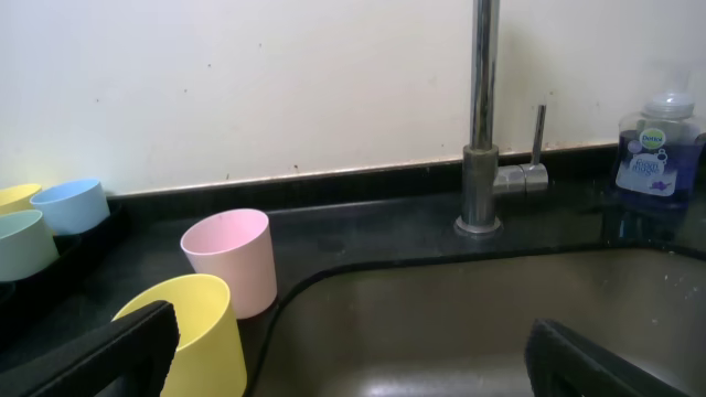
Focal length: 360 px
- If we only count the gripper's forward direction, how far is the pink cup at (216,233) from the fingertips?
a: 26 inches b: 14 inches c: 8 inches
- c
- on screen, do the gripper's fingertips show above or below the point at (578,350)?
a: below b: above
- b
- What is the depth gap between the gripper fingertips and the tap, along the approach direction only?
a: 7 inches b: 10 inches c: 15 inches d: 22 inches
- b
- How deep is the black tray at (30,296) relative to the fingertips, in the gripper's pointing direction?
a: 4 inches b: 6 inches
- b
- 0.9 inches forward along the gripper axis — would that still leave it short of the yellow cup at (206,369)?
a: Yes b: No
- a
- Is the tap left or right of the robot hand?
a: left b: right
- b
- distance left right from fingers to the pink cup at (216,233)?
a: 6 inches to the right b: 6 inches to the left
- b
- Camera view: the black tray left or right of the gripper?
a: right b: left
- b
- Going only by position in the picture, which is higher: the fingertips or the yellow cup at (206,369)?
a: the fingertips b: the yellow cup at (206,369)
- a
